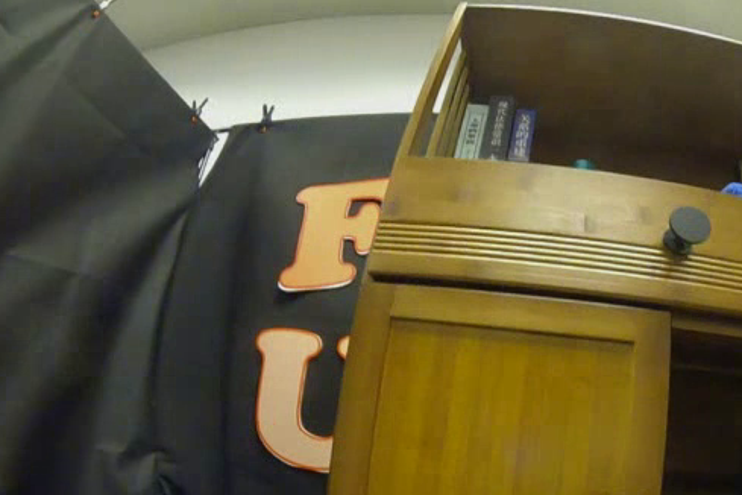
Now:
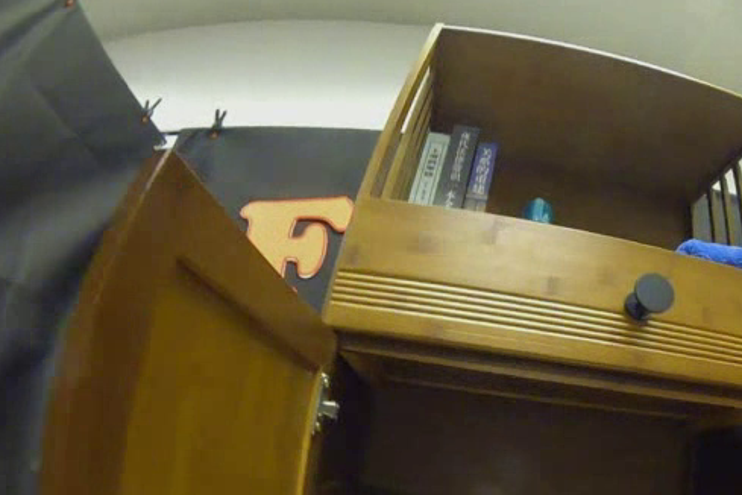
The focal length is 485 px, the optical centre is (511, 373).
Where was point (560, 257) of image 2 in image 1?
[598, 199]
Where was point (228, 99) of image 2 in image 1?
[273, 95]
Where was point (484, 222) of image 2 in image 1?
[521, 171]
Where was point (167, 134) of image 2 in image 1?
[218, 131]
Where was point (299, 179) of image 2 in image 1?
[350, 164]
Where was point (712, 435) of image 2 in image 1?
out of view
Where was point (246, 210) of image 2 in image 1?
[302, 195]
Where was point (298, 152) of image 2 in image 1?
[346, 139]
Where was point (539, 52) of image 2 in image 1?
[565, 20]
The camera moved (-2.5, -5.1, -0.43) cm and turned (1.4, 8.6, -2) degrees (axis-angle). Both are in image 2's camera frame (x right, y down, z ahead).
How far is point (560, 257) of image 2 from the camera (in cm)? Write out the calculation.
In image 1: (598, 199)
Lens distortion: too large to triangulate
Depth ~ 44.7 cm
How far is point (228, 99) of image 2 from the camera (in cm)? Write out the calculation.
In image 1: (273, 95)
Lens distortion: too large to triangulate
Depth ~ 132.6 cm
